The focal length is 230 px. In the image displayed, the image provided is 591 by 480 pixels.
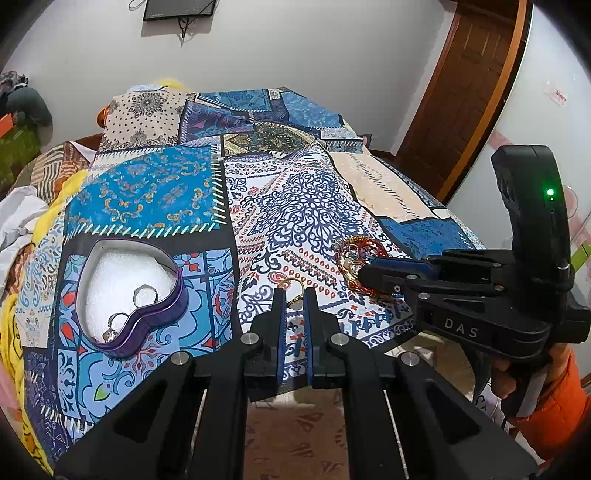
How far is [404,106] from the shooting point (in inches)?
68.08

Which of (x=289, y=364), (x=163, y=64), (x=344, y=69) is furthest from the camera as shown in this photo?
(x=344, y=69)

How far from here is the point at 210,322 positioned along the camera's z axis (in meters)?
0.163

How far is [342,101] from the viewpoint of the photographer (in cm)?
153.2

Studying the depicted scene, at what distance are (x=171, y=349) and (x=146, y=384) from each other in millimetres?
108

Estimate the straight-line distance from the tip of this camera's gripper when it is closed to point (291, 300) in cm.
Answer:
2.8

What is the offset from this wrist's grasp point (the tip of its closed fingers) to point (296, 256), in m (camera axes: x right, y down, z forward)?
(0.000, -0.020, 0.053)

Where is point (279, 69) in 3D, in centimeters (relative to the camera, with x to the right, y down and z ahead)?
(-11.3, -109.8, 117.6)

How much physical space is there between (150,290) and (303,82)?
1.622 m

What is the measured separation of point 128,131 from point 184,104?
6.86 inches

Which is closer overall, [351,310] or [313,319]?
[313,319]

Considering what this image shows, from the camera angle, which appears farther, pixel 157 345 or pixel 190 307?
pixel 190 307

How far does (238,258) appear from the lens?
206 millimetres

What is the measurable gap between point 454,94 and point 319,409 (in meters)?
2.183

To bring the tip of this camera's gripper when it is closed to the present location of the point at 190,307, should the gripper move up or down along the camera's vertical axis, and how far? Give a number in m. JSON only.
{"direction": "down", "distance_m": 0.024}

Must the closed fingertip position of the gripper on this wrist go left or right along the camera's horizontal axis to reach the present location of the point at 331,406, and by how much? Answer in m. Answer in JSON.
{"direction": "right", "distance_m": 0.019}

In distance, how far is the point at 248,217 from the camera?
253mm

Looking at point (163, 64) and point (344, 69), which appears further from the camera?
point (344, 69)

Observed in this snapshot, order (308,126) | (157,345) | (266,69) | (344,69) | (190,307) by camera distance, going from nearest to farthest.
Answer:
(157,345)
(190,307)
(308,126)
(266,69)
(344,69)

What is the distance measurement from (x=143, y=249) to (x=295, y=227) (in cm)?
13.9

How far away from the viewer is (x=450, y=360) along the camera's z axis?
0.376 ft

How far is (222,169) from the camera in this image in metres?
0.297

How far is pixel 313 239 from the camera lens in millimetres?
201

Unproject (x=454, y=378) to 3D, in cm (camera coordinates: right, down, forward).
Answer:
(10.9, 9.7, 10.5)

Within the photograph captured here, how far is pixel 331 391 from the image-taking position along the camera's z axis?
10.3 cm

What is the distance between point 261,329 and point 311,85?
168.8cm

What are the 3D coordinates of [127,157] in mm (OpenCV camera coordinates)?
(-386, -184, 388)
